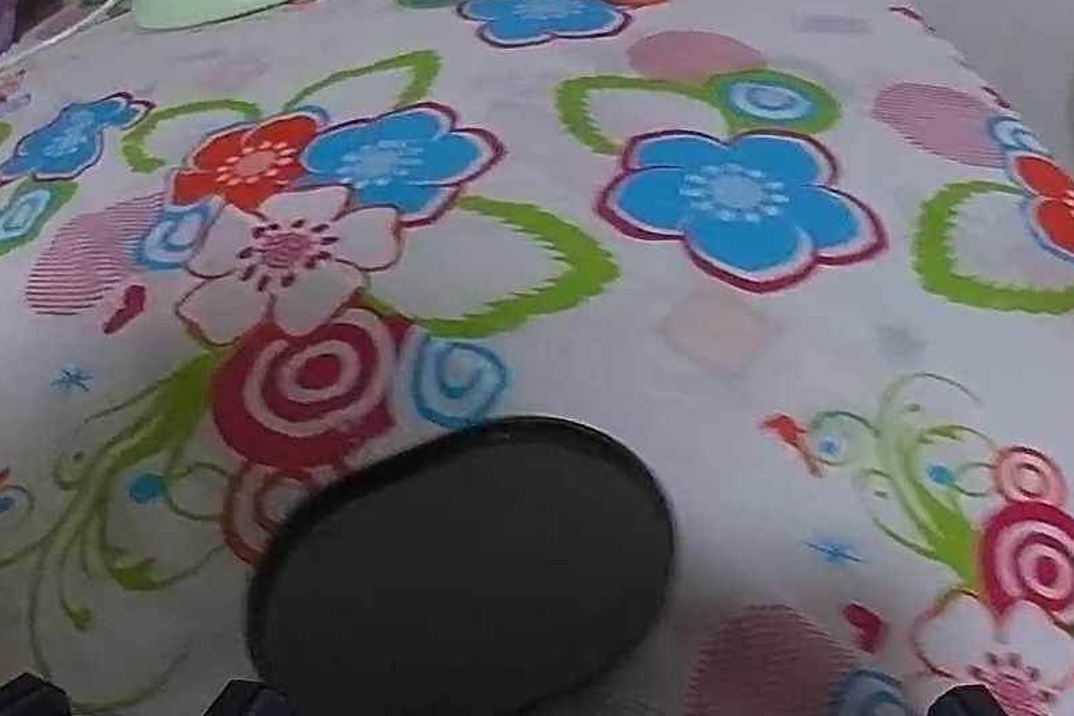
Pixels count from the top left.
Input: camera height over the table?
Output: 13.0 centimeters
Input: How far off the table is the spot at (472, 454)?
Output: 1.6 centimeters
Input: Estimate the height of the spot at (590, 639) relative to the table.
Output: 1.5 centimeters
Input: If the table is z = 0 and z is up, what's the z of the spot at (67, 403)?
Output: 0.0 centimeters
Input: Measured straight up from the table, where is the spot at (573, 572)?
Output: 1.6 centimeters
